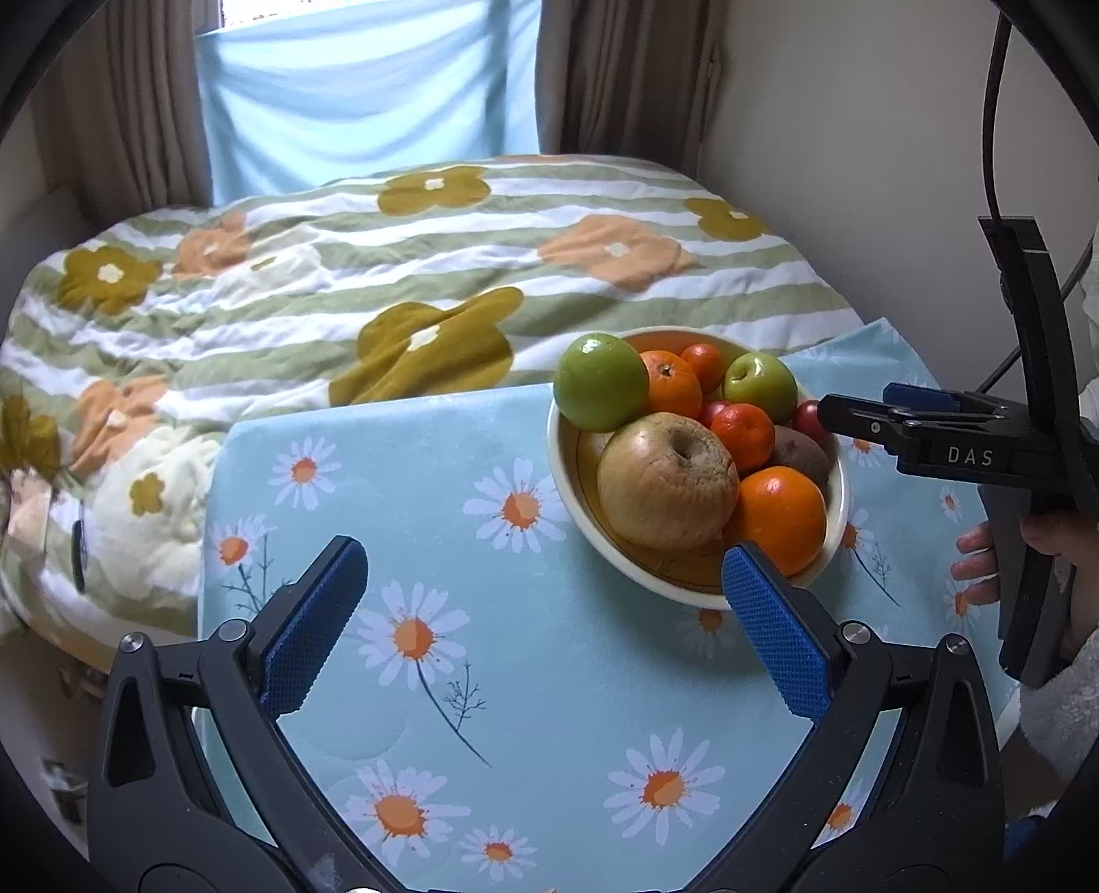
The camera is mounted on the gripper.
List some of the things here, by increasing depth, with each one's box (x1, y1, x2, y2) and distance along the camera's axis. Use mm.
- light blue cloth: [201, 322, 1014, 893]; 174 mm
- brown apple: [597, 413, 739, 552]; 180 mm
- orange fruit: [723, 466, 827, 577]; 185 mm
- green apple: [553, 333, 649, 433]; 210 mm
- orange fruit: [710, 403, 776, 477]; 213 mm
- beige bowl: [547, 327, 850, 610]; 214 mm
- brown kiwi: [769, 426, 830, 493]; 223 mm
- orange fruit: [640, 350, 703, 419]; 242 mm
- green apple: [723, 352, 798, 425]; 246 mm
- orange fruit: [681, 343, 728, 394]; 274 mm

